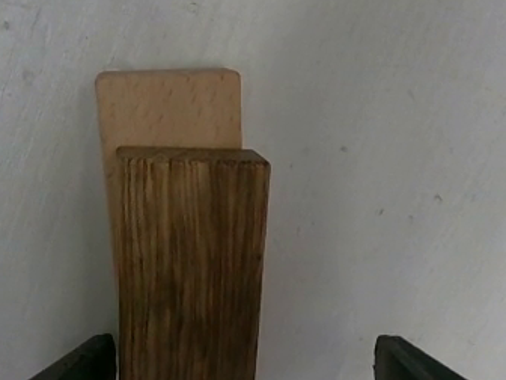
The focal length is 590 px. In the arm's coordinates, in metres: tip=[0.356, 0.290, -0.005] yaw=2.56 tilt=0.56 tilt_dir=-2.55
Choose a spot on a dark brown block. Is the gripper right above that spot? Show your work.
Dark brown block: pixel (192, 210)
Spot straight below the gripper: (250, 332)
Offset right in the picture ~ -0.016 m
Offset up in the picture ~ 0.037 m
Picture right, in the arm's axes = (cos(yaw), sin(yaw)) = (cos(2.56), sin(2.56)) = (-0.836, 0.549)
Picture up, in the arm's axes = (-sin(yaw), cos(yaw)) = (-0.549, -0.836)
Move = offset right * picture right + offset up * picture up = -0.016 * (-0.836, 0.549) + 0.037 * (-0.549, -0.836) = (-0.007, -0.040) m
New position = tip + move = (0.356, 0.290) + (-0.007, -0.040) = (0.349, 0.250) m
Length of the move = sqrt((-0.007)**2 + (-0.040)**2) = 0.041 m
Lined up (within 0.02 m)? 0.041 >= 0.02, so no
